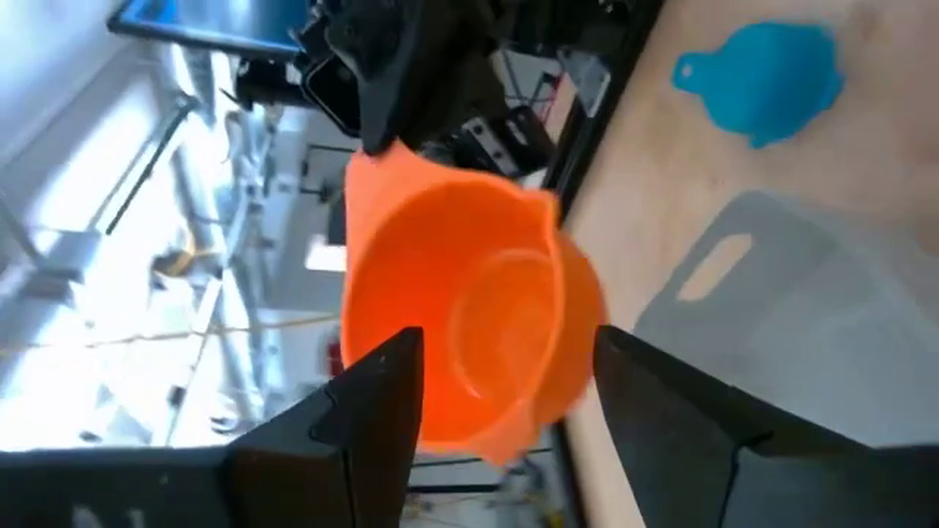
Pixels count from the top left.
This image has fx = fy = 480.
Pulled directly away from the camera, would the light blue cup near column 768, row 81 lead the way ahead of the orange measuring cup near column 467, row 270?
yes
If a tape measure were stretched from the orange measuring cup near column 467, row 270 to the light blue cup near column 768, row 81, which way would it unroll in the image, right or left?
right
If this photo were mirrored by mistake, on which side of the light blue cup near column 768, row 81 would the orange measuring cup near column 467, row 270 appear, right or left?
right
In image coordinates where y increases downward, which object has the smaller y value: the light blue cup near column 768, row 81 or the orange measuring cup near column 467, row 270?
the light blue cup
